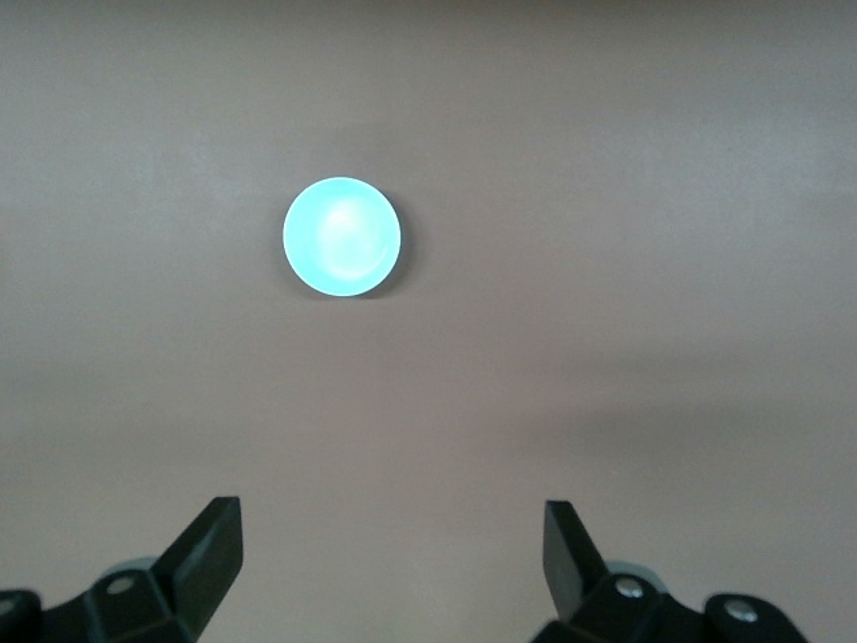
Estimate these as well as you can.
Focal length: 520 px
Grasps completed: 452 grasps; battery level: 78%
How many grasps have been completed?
452 grasps have been completed.

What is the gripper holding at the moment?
Nothing

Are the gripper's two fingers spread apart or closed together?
The fingers are spread apart.

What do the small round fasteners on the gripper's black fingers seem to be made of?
They seem to be made of metal.

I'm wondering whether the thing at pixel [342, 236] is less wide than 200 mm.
yes

